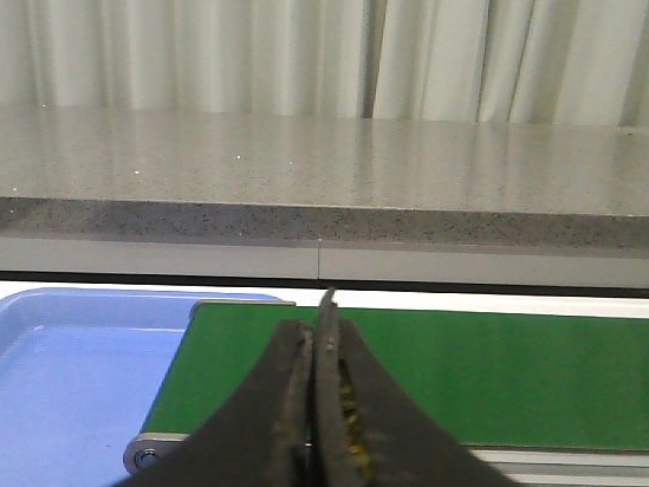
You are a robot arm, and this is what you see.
Measured from the camera, the farther of the blue tray at (44,393) and the belt at (506,368) is the blue tray.
The distance from the camera to the spot at pixel (544,103) is 1217 mm.
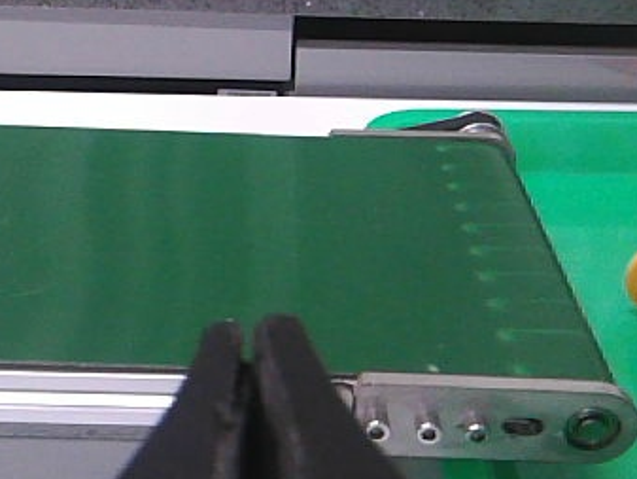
Measured from the camera, the farther of the spot at pixel (329,260) and the spot at pixel (509,381) is the spot at pixel (329,260).
The distance from the camera to the spot at pixel (34,131) is 388 mm.
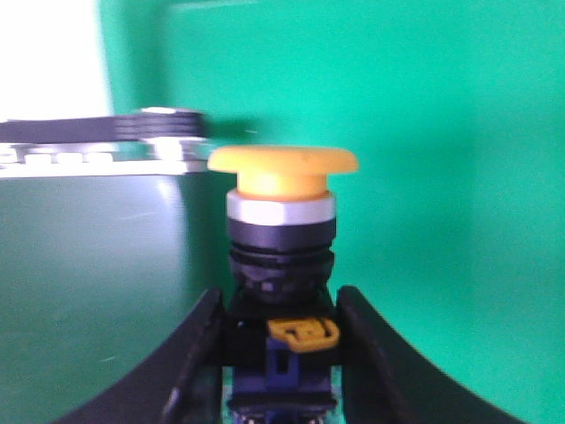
Measured from the camera, the farther of the button at (284,173) and the spot at pixel (171,143) is the spot at pixel (171,143).
The distance from the camera to the green conveyor belt at (443,177) is 226 mm.
